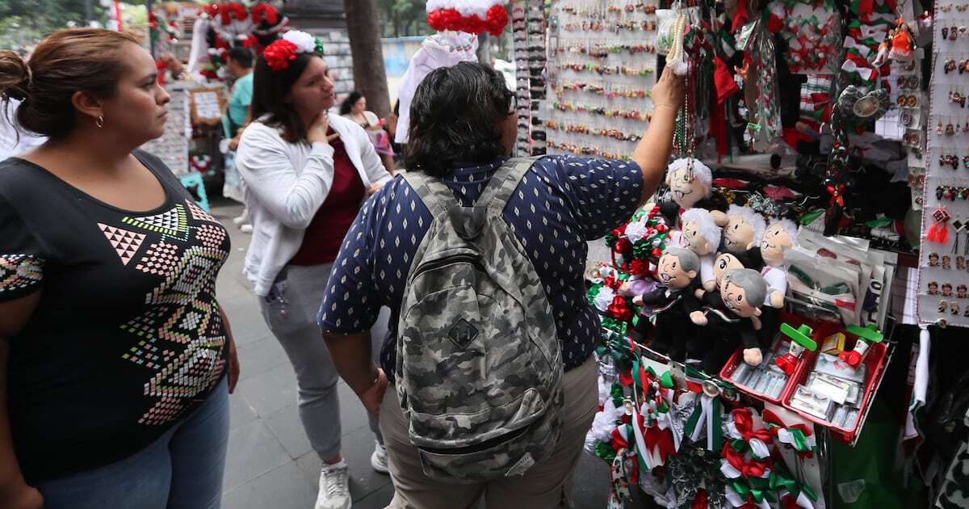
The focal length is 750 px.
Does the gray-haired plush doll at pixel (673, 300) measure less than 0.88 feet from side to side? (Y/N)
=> Y
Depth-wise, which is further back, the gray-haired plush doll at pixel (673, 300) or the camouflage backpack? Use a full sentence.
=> In terms of distance to the camera, between the gray-haired plush doll at pixel (673, 300) and the camouflage backpack the larger belongs to the gray-haired plush doll.
